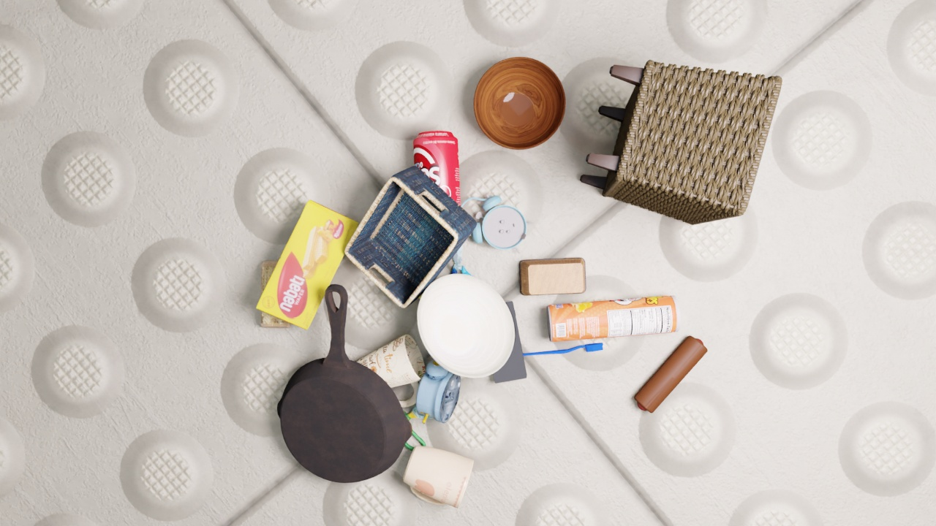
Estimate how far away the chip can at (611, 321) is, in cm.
112.0
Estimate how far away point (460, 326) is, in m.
1.071
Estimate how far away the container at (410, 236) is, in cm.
107.4
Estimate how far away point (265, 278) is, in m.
1.128
